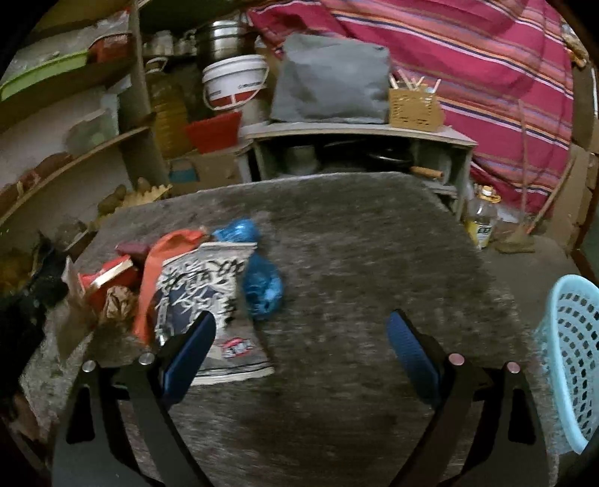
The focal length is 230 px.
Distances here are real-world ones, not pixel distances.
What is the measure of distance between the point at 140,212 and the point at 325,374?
1.588ft

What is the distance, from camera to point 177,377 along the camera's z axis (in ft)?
0.215

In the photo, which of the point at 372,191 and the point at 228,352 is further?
the point at 372,191

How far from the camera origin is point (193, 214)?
1.210ft

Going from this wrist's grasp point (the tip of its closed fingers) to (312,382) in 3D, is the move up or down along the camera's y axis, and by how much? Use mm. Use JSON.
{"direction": "down", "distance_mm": 60}

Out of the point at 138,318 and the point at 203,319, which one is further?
the point at 138,318

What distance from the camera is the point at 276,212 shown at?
1.115 ft

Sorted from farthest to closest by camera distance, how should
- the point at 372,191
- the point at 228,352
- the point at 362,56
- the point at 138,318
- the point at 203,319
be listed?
the point at 362,56 → the point at 372,191 → the point at 138,318 → the point at 228,352 → the point at 203,319

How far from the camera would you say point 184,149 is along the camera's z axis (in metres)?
0.834

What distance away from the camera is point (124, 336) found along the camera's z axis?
0.595 ft

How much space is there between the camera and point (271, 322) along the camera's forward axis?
189mm

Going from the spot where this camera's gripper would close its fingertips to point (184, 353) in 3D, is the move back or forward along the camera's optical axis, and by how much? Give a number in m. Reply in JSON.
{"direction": "back", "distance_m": 0.055}

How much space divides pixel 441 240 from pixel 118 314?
0.367m

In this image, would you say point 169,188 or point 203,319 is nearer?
point 203,319

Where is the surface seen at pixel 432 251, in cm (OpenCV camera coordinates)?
(14.7, 0.6, 22.7)

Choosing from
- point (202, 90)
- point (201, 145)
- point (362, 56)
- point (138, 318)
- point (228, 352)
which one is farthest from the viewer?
point (202, 90)

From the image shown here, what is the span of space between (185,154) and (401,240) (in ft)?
2.790

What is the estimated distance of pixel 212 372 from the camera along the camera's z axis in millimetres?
145

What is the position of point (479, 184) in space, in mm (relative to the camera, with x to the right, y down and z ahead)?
(927, -319, 902)

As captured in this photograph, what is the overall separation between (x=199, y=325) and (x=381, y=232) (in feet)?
0.766

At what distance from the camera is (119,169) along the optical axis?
72.8 cm

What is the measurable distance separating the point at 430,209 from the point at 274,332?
10.51 inches

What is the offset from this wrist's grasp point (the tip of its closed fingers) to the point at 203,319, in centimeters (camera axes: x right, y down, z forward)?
(-4.6, -0.2, -3.2)

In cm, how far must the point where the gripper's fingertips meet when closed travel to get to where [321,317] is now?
6.5

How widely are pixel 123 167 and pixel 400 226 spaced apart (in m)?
1.067

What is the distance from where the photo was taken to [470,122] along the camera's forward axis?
738mm

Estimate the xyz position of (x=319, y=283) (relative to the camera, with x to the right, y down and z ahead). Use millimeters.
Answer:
(18, 36, 219)
